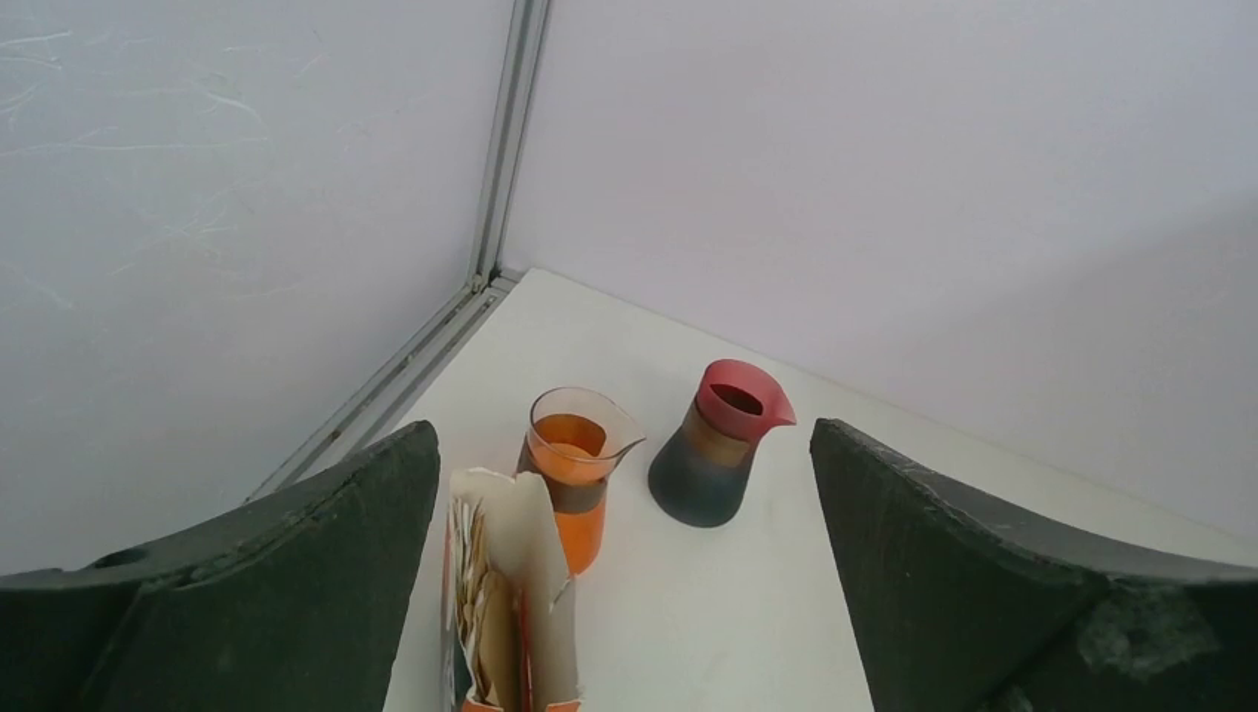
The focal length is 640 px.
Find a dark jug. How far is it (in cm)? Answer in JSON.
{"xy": [741, 407], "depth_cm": 55.1}
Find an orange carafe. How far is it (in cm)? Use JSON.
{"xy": [583, 433], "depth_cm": 47.4}
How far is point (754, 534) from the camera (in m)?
0.577
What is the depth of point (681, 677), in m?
0.451
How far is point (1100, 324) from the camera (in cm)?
70.4
